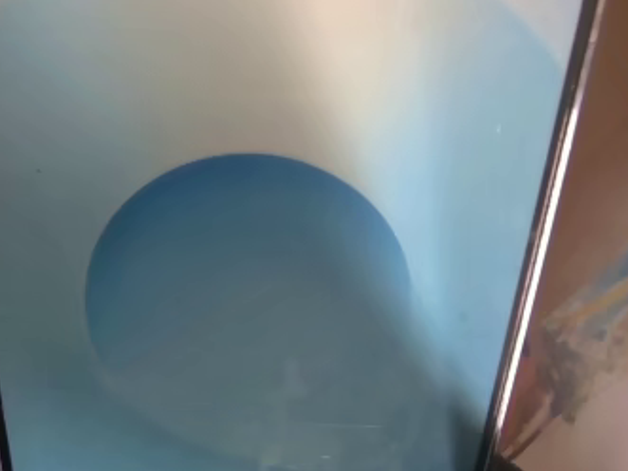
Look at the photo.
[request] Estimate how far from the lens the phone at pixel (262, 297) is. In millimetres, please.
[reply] about 75mm
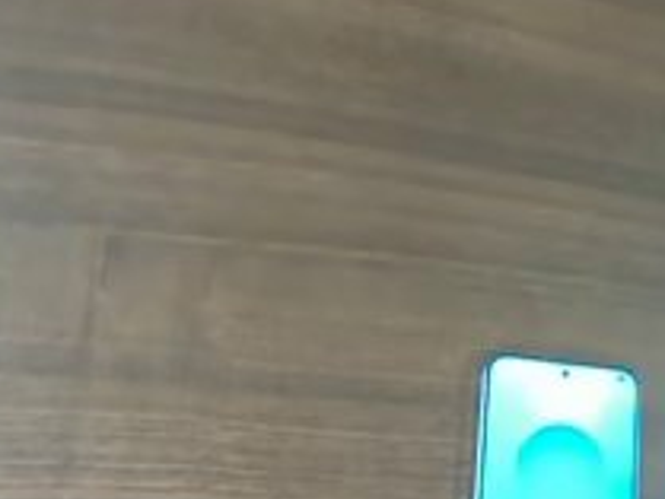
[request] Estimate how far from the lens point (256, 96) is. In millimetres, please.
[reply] about 416mm
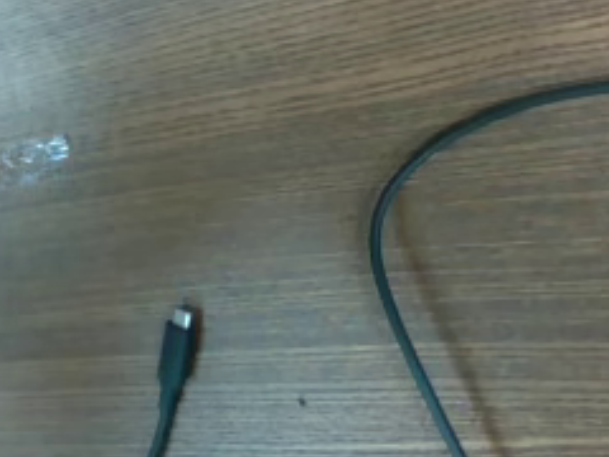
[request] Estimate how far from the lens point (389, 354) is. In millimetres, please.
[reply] about 289mm
